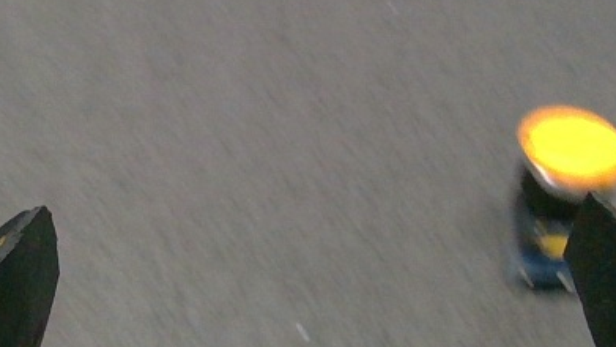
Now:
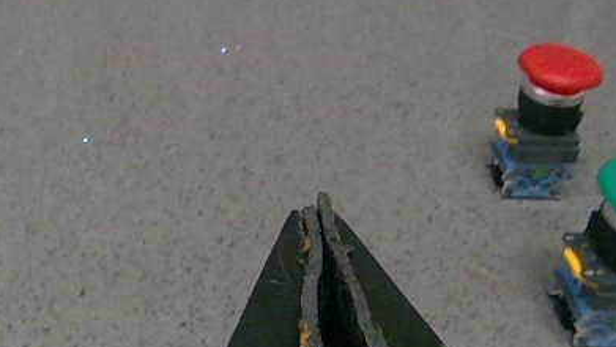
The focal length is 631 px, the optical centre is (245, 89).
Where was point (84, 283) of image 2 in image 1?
[275, 196]
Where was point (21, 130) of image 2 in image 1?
[214, 70]
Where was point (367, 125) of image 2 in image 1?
[534, 81]
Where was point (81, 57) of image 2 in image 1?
[261, 10]
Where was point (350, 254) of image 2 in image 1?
on the gripper
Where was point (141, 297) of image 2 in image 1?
[324, 211]
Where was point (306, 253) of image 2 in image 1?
on the gripper
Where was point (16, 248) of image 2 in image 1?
[218, 165]
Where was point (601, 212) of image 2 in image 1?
out of view
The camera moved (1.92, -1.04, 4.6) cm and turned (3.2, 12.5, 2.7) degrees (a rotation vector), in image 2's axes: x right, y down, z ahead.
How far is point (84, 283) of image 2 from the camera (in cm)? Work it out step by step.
In image 1: (275, 196)
Lens distortion: small
With the camera's turn undone = (275, 196) rotated by (-3.2, -12.5, -2.7) degrees = (142, 236)
Shift in x = 142 - 84 = 58 px
Pixels from centre = 142 - 245 = -103 px
Depth = (focal length * move right - pixels from centre * move ahead) / shift = (631 * 1.92 - (-103) * 4.6) / 58 = (1211.52 - (-473.8)) / 58 = 1685.32 / 58 = 29.1 cm
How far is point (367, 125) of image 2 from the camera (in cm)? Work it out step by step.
In image 1: (534, 81)
Lens distortion: small
With the camera's turn undone = (534, 81) rotated by (-3.2, -12.5, -2.7) degrees = (381, 106)
Shift in y = 106 - 125 = -19 px
Pixels from centre = 106 - 89 = 17 px
Depth = (focal length * move down - pixels from centre * move ahead) / shift = (631 * (-1.04) - 17 * 4.6) / (-19) = (-656.24 - 78.2) / (-19) = -734.44 / (-19) = 38.7 cm
